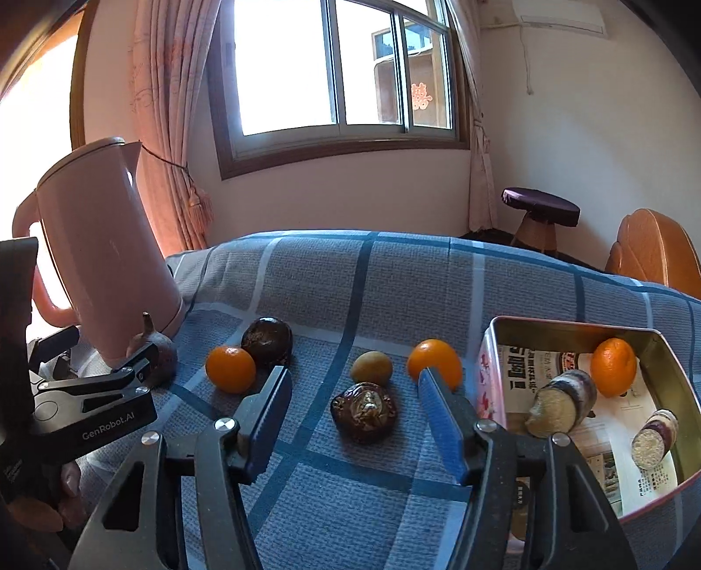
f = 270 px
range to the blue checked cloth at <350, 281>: 24.4 centimeters.
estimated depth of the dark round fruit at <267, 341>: 20.4 centimeters.
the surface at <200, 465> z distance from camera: 5.4 centimeters.
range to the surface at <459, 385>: 17.0 centimeters.
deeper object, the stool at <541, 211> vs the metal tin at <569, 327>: The stool.
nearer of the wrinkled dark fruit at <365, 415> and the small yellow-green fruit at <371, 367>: The wrinkled dark fruit.
